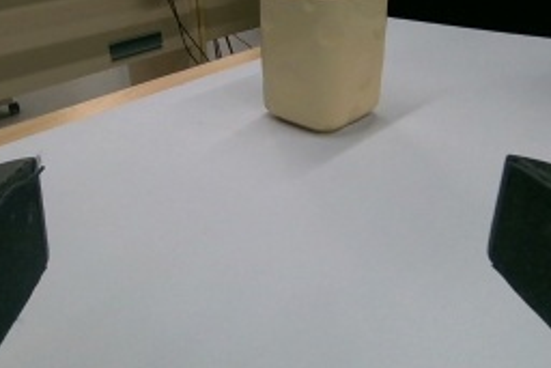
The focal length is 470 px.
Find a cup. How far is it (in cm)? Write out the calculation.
Position in the image: (321, 52)
Opposite edges: (261, 54), (384, 54)
Span in the image = 384 - 261 = 123 px
Physical span ~ 9.9 cm
Depth = focal length * physical span / span in the image = 470 * 9.9 / 123 = 37.8 cm
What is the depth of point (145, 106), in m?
0.471
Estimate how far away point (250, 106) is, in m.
0.449
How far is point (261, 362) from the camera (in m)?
0.195
